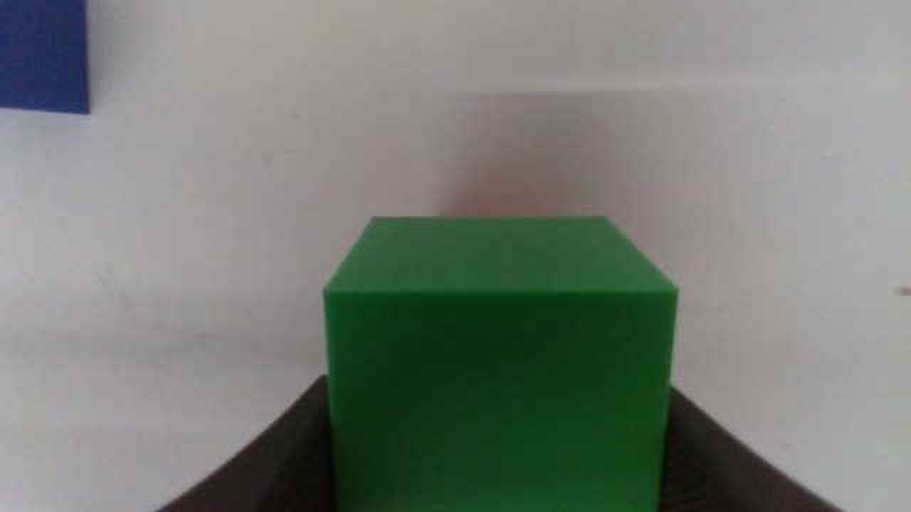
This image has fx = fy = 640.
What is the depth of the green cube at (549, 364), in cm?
10.2
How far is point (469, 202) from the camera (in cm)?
22.4
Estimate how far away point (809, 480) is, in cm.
23.6
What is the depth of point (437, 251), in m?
0.129
